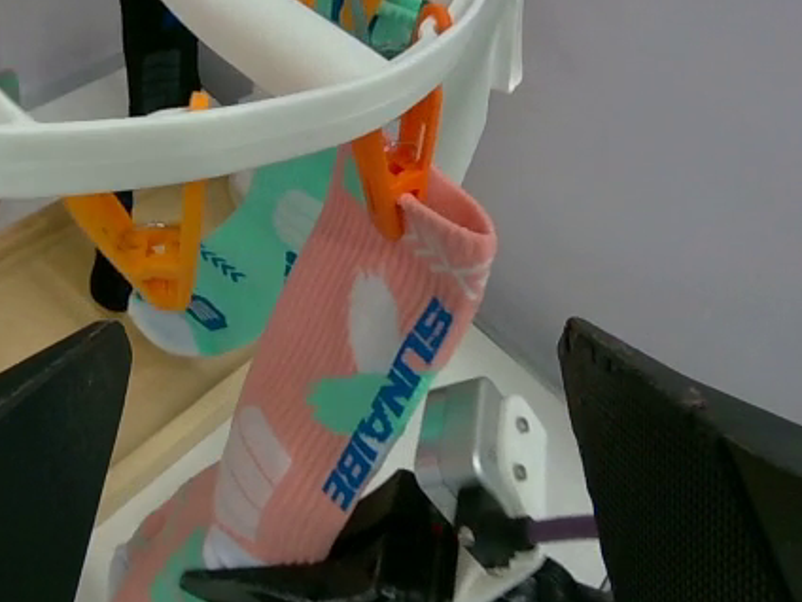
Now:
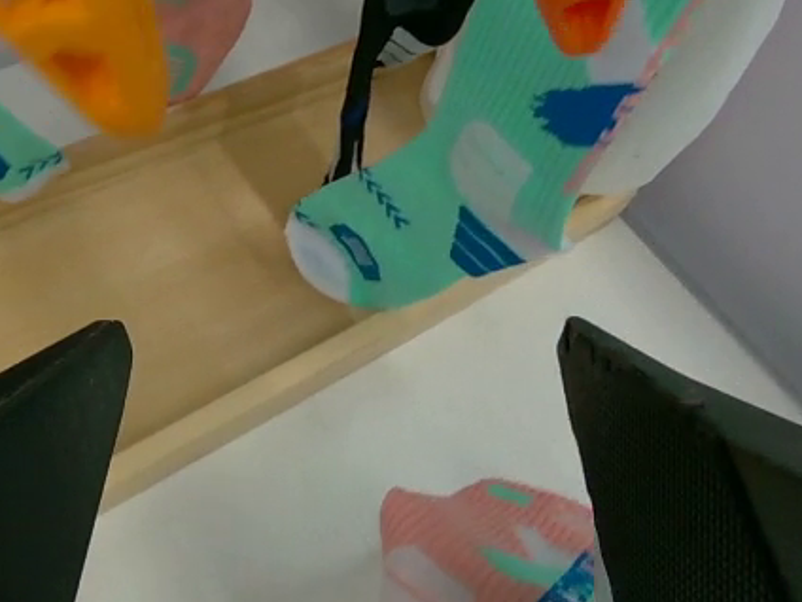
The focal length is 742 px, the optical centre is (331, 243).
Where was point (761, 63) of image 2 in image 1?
[489, 140]
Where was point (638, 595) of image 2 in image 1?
on the gripper
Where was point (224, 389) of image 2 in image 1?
hidden
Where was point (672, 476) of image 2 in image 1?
on the gripper
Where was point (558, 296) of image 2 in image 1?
hidden
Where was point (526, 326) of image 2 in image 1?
hidden
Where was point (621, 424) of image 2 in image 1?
on the gripper
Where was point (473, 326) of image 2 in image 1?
hidden
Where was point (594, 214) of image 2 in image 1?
hidden
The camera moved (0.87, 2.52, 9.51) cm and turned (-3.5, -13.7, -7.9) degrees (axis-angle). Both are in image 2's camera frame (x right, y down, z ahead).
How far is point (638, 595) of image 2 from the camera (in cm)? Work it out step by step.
In image 1: it moves with the camera, so can't triangulate
Depth: about 10.8 cm
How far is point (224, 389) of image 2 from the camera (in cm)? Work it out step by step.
In image 1: hidden, so can't triangulate
Depth: about 50.9 cm
